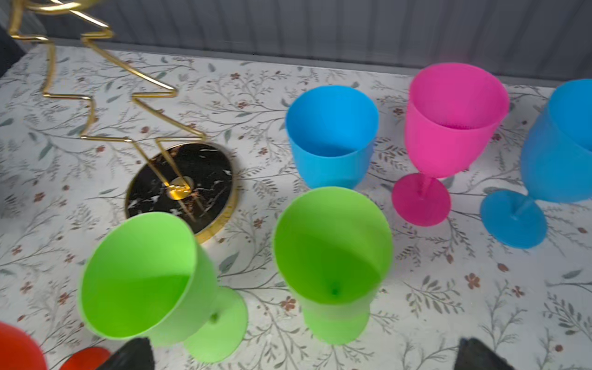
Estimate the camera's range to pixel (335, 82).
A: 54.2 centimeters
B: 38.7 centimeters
A: 54.2 centimeters
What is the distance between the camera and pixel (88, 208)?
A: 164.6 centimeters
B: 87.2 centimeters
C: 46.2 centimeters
C: 46.2 centimeters
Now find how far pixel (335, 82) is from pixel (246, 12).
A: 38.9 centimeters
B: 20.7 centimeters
B: 20.7 centimeters
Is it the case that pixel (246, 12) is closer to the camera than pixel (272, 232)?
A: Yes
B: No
B: No
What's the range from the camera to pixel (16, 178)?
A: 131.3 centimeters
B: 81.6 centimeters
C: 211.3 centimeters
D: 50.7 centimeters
D: 50.7 centimeters
